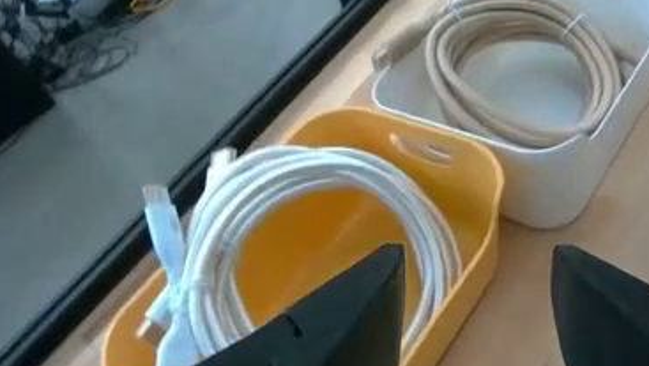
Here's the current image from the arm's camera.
Between the white coil at pixel column 305, row 223 and the beige coil at pixel column 522, row 62, what's closest to the camera?

white coil

depth from camera for the spot at pixel column 497, row 128
Give it in cm.

33.2

Find the difference in distance from the camera, the spot at pixel column 190, row 110 versus the spot at pixel column 114, row 336. Give it in cm.

185.2

Quick one: depth of the spot at pixel column 239, row 50? Give it in cm.

231.8

